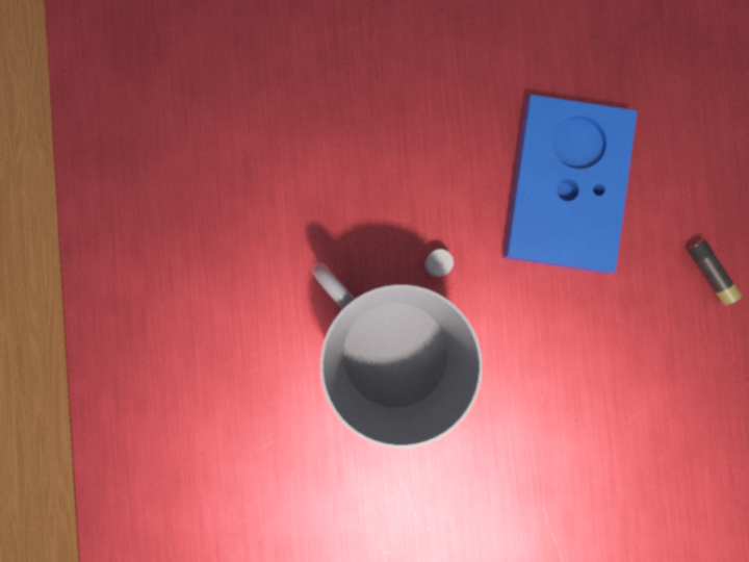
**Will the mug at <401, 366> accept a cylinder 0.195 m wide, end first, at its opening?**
no

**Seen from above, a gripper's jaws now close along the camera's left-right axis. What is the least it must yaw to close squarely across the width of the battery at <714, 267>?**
~32°

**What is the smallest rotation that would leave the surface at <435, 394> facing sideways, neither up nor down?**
~6°

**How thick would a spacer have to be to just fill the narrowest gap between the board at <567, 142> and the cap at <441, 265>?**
~0.040 m

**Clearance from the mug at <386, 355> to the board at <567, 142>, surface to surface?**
~0.067 m

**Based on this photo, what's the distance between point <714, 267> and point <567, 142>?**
~0.142 m

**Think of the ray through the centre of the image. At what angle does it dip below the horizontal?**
~87°

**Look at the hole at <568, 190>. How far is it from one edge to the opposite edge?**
~0.016 m

